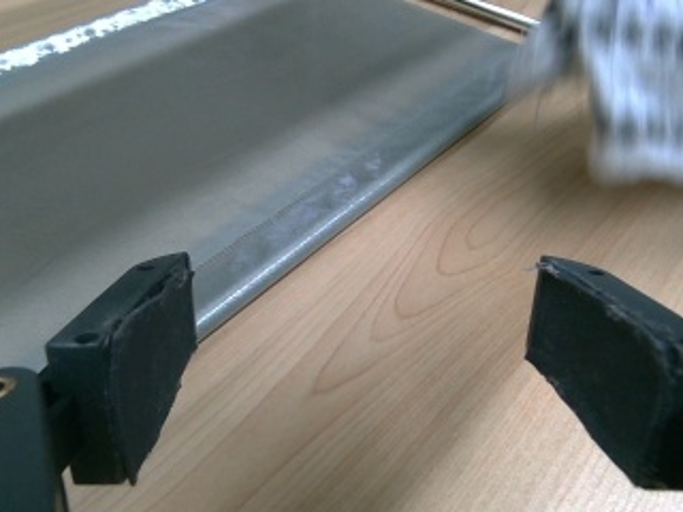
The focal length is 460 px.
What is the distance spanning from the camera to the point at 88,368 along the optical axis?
63 millimetres

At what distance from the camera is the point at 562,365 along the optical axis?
88 millimetres

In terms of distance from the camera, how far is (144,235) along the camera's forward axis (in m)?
0.205

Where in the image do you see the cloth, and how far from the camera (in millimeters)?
(666, 86), 192 millimeters

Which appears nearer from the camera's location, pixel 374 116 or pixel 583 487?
pixel 583 487

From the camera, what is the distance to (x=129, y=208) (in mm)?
216

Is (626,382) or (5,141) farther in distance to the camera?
(5,141)

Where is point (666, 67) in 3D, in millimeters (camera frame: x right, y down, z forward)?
(130, -76, 192)

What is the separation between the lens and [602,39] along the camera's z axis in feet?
0.618

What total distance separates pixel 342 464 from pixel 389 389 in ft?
0.100

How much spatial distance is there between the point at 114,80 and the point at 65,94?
0.031m

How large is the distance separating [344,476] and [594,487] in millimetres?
77

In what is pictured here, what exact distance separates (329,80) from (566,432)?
0.236 metres

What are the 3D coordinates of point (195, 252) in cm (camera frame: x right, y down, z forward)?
(-6.4, -0.1, 20.0)

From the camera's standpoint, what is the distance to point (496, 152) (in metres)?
0.254

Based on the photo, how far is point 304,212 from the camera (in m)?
0.219

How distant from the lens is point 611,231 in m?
0.218

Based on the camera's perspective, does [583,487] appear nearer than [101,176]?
Yes
